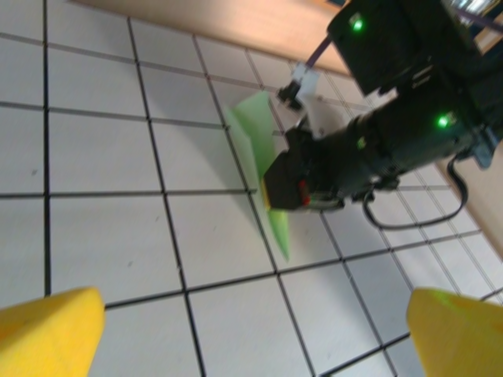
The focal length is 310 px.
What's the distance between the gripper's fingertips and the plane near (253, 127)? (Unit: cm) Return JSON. {"answer_cm": 30.3}
